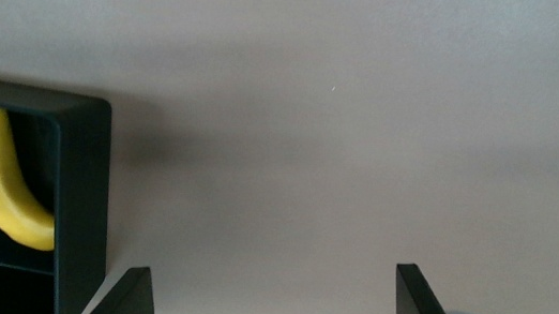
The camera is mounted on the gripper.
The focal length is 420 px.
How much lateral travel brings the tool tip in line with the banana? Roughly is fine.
28 centimetres to the left
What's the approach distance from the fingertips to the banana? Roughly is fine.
25 centimetres
